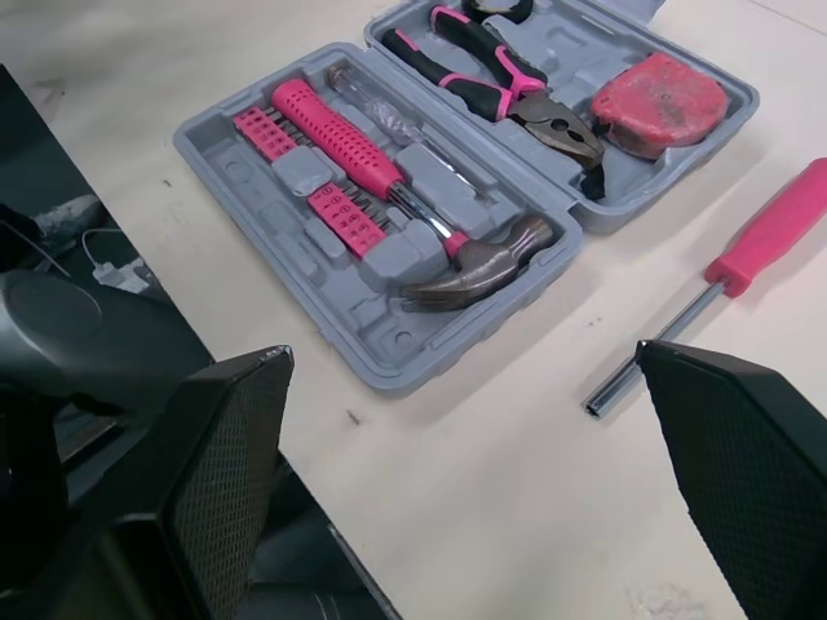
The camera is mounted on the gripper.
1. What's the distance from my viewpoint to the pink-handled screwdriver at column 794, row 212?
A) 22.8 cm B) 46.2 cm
A
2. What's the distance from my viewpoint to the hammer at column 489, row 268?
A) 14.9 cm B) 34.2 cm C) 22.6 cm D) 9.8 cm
C
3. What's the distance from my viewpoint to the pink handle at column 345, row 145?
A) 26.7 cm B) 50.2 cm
A
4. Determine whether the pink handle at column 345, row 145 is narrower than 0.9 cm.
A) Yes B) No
B
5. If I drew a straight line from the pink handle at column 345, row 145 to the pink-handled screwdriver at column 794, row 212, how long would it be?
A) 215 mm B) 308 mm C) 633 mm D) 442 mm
A
